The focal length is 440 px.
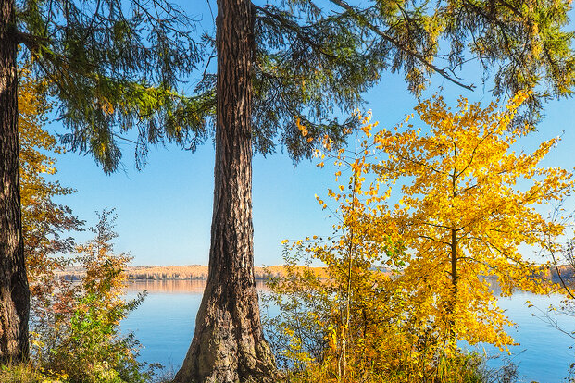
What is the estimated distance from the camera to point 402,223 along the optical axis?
19.4 feet

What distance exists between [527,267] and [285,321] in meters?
4.59

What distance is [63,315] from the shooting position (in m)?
8.64

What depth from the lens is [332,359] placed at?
19.3ft

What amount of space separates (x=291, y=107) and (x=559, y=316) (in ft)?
22.4

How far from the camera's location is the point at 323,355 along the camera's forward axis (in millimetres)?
6327

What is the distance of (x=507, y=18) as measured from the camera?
7657 mm

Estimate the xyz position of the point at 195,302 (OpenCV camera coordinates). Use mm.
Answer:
(-10382, 12737, 47837)

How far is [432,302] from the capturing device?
5.72 meters

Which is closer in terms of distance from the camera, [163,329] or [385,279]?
[385,279]

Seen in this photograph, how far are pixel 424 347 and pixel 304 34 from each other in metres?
5.89

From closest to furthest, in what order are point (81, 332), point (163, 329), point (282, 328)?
point (81, 332) < point (282, 328) < point (163, 329)

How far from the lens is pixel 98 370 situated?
6.64m

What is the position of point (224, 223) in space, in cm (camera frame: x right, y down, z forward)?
(-99, 53, 671)

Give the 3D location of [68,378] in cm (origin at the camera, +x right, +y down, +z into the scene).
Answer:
(-335, 289, 633)

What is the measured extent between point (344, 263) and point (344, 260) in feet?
0.12

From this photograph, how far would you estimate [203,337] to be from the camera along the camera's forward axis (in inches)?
251

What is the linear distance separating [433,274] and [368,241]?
3.14 ft

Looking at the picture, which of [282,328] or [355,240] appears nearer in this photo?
[355,240]

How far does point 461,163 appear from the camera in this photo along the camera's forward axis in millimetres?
5919

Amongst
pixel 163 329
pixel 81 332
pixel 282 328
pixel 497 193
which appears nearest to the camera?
pixel 497 193

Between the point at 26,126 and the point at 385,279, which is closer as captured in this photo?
the point at 385,279

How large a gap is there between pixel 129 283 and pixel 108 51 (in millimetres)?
6014
